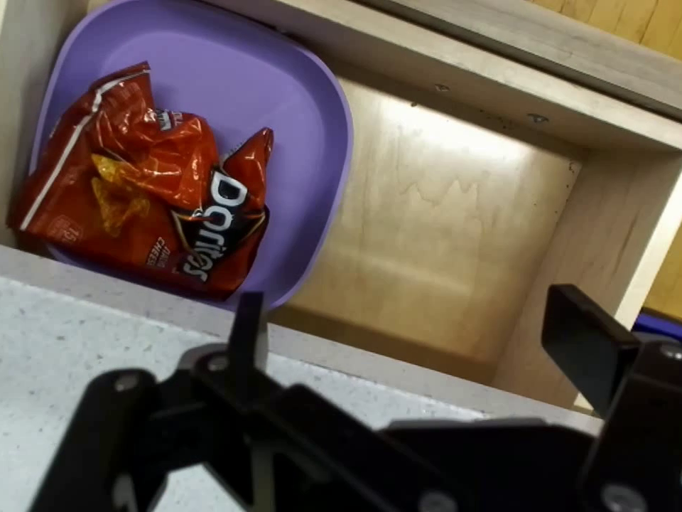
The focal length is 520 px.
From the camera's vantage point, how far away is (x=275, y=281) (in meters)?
0.337

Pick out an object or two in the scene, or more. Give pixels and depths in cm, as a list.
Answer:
- red bag (141, 195): 28.6 cm
- purple dish (287, 121): 33.5 cm

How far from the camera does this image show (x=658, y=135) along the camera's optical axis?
0.917 ft

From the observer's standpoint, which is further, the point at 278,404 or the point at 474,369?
the point at 474,369

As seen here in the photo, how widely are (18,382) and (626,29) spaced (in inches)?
44.00

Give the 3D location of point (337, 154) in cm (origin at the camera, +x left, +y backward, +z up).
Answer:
(0.2, -32.9, 6.4)

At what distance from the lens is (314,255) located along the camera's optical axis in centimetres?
32.4

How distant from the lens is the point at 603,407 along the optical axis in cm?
13.5

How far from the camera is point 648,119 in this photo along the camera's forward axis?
27.7cm

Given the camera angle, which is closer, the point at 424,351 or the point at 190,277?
the point at 190,277

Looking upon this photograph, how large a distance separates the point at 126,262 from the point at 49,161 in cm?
7.2

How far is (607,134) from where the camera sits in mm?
304

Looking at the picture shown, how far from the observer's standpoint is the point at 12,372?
7.81 inches

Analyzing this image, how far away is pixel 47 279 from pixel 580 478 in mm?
198

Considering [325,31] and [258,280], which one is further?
[258,280]

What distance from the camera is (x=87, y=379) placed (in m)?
0.203

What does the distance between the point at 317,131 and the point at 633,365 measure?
0.254 metres

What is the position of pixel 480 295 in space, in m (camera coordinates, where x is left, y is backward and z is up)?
(-0.100, -0.382, -0.028)
